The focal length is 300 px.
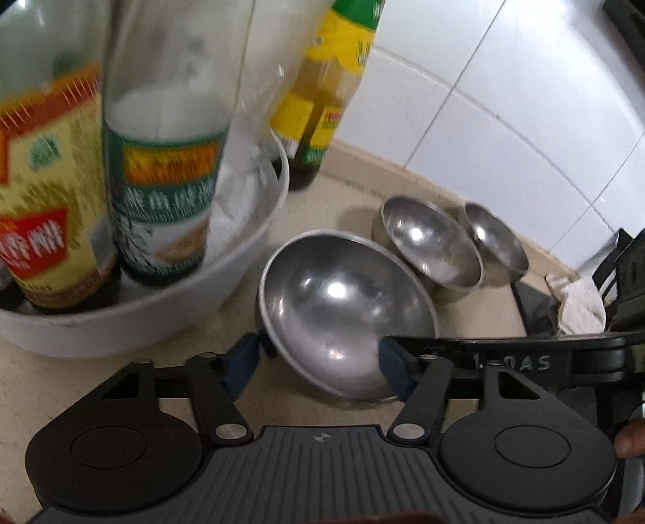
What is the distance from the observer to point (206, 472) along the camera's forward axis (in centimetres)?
4.7

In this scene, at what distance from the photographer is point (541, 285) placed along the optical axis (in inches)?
17.10

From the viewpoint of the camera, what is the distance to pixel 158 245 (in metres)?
0.136

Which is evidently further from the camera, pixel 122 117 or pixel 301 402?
pixel 301 402

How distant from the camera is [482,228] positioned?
0.348 metres

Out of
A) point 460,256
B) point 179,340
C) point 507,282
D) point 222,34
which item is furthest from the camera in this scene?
point 507,282

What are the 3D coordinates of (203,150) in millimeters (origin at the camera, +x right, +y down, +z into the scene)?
(-49, -51, 112)

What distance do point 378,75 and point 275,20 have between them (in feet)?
0.610

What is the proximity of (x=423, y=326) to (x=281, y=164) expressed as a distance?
0.160 meters

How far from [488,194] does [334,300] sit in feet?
1.048

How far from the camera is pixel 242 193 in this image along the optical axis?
233mm

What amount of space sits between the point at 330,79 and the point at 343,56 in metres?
0.024

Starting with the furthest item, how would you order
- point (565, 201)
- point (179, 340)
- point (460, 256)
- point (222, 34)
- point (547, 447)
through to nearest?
point (565, 201) → point (460, 256) → point (179, 340) → point (222, 34) → point (547, 447)

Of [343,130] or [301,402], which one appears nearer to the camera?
[301,402]

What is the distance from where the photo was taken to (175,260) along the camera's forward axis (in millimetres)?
152

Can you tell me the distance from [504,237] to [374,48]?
28.3 centimetres

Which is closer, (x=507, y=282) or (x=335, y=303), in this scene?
(x=335, y=303)

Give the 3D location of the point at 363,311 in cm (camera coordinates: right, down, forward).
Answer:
(2.7, 2.5, 19.3)

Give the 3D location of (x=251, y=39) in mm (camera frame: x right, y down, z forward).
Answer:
(-43, -142, 139)

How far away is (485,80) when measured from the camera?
257mm

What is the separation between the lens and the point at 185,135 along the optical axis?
0.100m

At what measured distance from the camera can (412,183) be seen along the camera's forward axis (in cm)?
36.0

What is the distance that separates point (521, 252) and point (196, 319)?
0.374 meters
